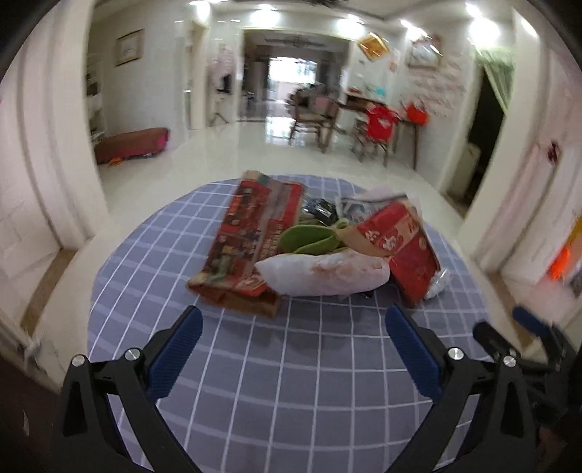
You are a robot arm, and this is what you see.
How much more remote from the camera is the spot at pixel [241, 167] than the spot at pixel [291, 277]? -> Roughly 6.5 ft
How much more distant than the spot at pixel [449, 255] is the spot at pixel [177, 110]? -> Roughly 6.6 ft
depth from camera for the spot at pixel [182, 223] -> Roughly 1.0 ft
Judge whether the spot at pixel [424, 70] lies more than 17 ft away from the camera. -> No
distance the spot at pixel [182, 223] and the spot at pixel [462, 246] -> Roughly 6.6 ft
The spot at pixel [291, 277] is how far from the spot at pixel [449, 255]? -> Roughly 1.0 ft
